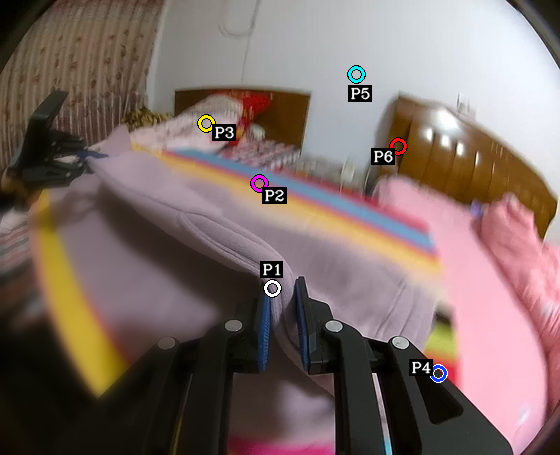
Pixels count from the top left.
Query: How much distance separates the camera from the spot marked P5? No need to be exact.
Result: 1104 millimeters
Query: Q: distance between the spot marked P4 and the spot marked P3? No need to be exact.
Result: 1431 millimeters
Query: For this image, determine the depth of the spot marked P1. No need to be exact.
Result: 96 millimeters
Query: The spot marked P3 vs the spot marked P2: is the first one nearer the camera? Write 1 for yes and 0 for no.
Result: 0
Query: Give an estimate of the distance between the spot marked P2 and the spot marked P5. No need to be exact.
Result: 1261 millimeters
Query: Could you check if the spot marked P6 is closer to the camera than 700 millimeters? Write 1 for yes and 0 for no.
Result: 0
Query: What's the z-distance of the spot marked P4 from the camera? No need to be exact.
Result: 41 millimeters
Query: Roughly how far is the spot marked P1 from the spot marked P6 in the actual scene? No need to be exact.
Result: 1403 millimeters
